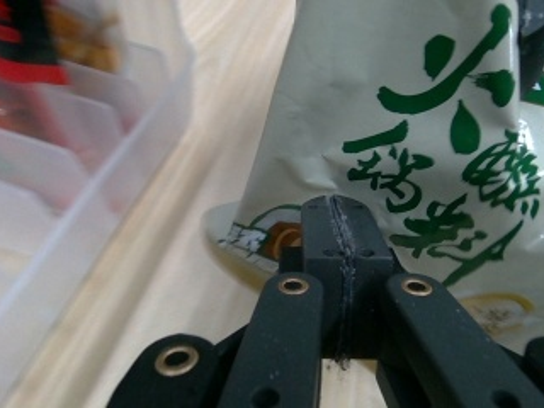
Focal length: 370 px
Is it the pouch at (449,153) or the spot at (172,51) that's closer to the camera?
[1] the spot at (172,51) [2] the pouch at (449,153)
2
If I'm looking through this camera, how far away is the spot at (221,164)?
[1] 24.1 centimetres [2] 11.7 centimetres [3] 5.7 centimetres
1
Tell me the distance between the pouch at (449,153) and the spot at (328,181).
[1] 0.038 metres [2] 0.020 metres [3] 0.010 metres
1
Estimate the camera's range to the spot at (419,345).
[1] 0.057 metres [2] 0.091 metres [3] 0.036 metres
1
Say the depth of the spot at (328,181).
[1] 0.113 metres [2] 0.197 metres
1
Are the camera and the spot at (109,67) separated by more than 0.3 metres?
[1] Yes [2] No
2
